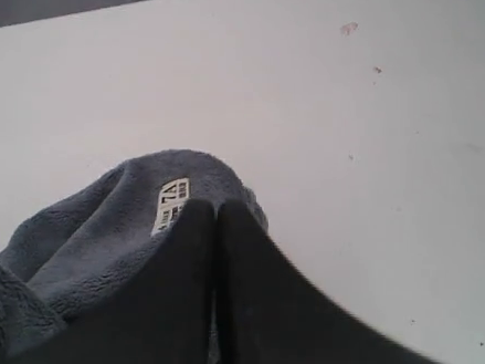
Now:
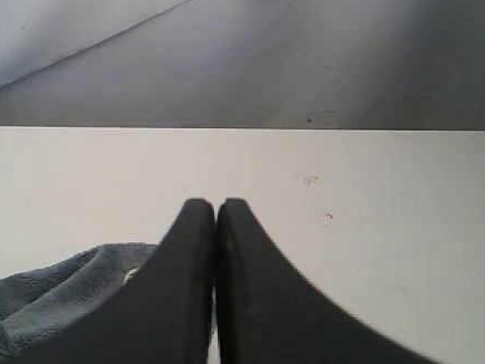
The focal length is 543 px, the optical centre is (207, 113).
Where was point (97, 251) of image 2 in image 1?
[124, 170]
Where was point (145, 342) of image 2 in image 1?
on the gripper
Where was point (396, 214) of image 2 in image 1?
[454, 52]
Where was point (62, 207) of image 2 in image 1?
[80, 113]
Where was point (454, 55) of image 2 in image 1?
out of view
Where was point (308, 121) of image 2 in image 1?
out of view
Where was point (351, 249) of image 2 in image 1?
[408, 107]
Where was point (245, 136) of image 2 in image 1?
out of view
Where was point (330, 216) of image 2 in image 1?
[378, 69]
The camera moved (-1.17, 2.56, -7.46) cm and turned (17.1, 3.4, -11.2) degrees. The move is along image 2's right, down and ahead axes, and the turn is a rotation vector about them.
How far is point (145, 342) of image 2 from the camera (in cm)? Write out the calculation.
Match in image 1: it moves with the camera, so can't triangulate
Estimated depth ≈ 6.2 cm
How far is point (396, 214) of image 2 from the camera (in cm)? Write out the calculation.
Match in image 1: (454, 52)
Lens distortion: small
With the camera's turn undone = (454, 52) rotated by (-17.1, -3.4, 11.2) degrees = (413, 261)
Disparity in y = 261 - 214 = 47 px
Pixels from centre = 261 - 113 = 148 px
Depth = (focal length * move down - pixels from centre * move ahead) / disparity = (543 * 2.56 - 148 * (-7.46)) / 47 = (1390.08 - (-1104.08)) / 47 = 2494.16 / 47 = 53.1 cm
